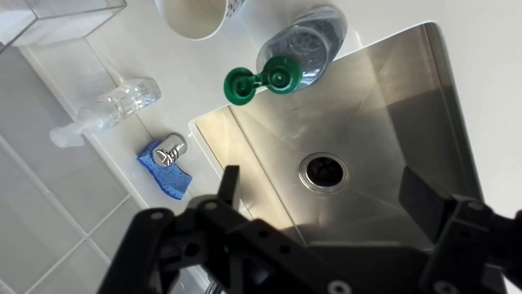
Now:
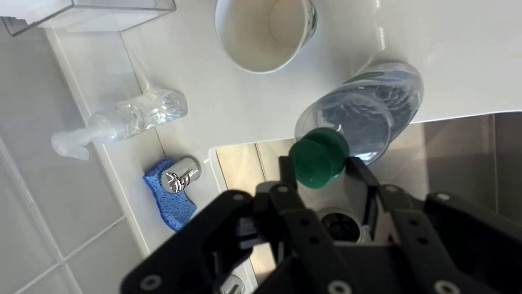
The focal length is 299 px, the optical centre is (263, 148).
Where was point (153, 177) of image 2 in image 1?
[146, 156]
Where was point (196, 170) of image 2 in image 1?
[182, 143]
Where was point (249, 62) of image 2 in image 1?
[193, 33]
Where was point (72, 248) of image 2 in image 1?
[92, 226]
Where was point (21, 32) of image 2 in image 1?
[0, 53]
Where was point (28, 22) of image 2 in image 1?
[4, 43]
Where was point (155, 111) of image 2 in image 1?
[132, 99]
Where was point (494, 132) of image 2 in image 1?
[431, 50]
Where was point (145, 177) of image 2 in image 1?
[139, 158]
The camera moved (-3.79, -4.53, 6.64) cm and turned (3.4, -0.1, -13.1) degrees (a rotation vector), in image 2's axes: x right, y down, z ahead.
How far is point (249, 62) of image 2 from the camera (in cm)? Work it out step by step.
Match in image 1: (193, 33)
Lens distortion: small
Without the rotation = (193, 33) rotated by (-3.4, 0.1, 13.1) degrees = (220, 40)
Shift in x = 220 - 249 = -29 px
Pixels from centre = 220 - 263 = -43 px
Depth = (focal length · move right - pixels from centre · move ahead) / shift = (299 · (-3.79) - (-43) · 6.64) / (-29) = (-1133.21 - (-285.52)) / (-29) = -847.69 / (-29) = 29.2 cm
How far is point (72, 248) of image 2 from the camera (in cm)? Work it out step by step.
Match in image 1: (92, 226)
Lens distortion: small
Without the rotation = (92, 226) rotated by (-3.4, 0.1, 13.1) degrees = (75, 203)
Shift in y = 203 - 248 = -45 px
Pixels from centre = 203 - 148 = 55 px
Depth = (focal length · move down - pixels from centre · move ahead) / shift = (299 · (-4.53) - 55 · 6.64) / (-45) = (-1354.47 - 365.2) / (-45) = -1719.67 / (-45) = 38.2 cm
